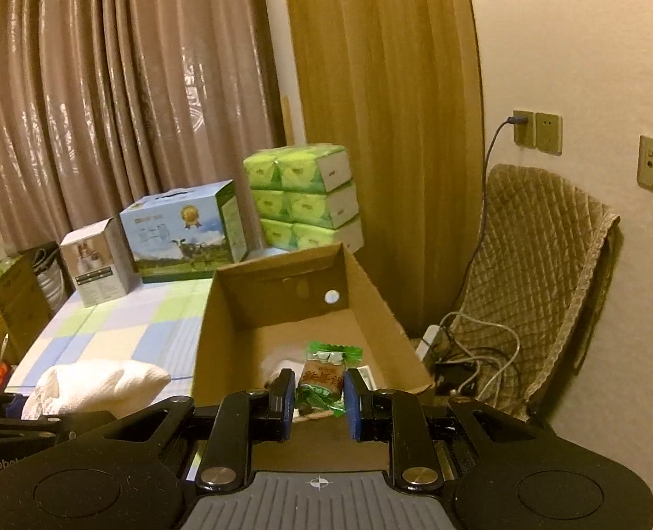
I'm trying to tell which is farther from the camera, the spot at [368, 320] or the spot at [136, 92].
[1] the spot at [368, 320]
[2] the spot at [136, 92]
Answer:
[2] the spot at [136, 92]
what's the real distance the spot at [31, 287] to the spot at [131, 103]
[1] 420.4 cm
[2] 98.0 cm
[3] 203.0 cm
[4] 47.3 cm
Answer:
[2] 98.0 cm
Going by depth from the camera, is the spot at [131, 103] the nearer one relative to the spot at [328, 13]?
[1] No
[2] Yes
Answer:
[1] No
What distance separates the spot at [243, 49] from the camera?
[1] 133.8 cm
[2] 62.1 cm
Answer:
[1] 133.8 cm
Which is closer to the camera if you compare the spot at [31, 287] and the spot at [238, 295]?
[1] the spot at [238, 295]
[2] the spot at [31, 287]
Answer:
[1] the spot at [238, 295]
